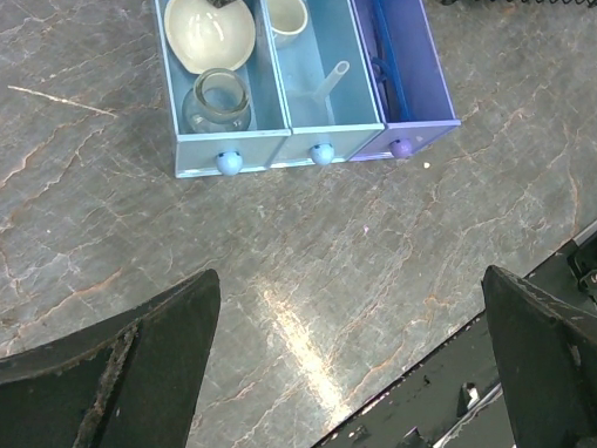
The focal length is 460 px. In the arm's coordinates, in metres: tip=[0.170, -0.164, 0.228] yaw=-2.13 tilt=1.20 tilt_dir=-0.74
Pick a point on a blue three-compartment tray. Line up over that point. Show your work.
Blue three-compartment tray: at (268, 153)
Spot straight below the gripper: (231, 321)
Error right in the picture ≈ 0.011 m
Error up in the picture ≈ 0.121 m
Picture right, in the arm's axes = (cos(yaw), sin(yaw)) = (cos(-2.13), sin(-2.13)) = (-0.531, -0.848)
Picture up, in the arm's axes = (-sin(yaw), cos(yaw)) = (0.848, -0.531)
Move = error right × picture right + error up × picture up = 0.011 × (-0.531, -0.848) + 0.121 × (0.848, -0.531) = (0.097, -0.074) m
Goal = tip + move = (0.170, -0.164) + (0.097, -0.074) = (0.267, -0.238) m
Distance to move = √(0.097² + (-0.074)²) = 0.122 m
Lined up to begin with (within 0.02 m)? 0.122 ≥ 0.02, so no
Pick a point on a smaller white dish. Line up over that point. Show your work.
Smaller white dish: at (285, 17)
Spot straight below the gripper: (231, 321)
Error right in the picture ≈ 0.022 m
Error up in the picture ≈ 0.257 m
Picture right, in the arm's axes = (cos(yaw), sin(yaw)) = (cos(-2.13), sin(-2.13)) = (-0.531, -0.848)
Picture up, in the arm's axes = (-sin(yaw), cos(yaw)) = (0.848, -0.531)
Move = error right × picture right + error up × picture up = 0.022 × (-0.531, -0.848) + 0.257 × (0.848, -0.531) = (0.206, -0.155) m
Goal = tip + move = (0.170, -0.164) + (0.206, -0.155) = (0.376, -0.319) m
Distance to move = √(0.206² + (-0.155)²) = 0.258 m
Lined up to begin with (within 0.02 m)? 0.258 ≥ 0.02, so no
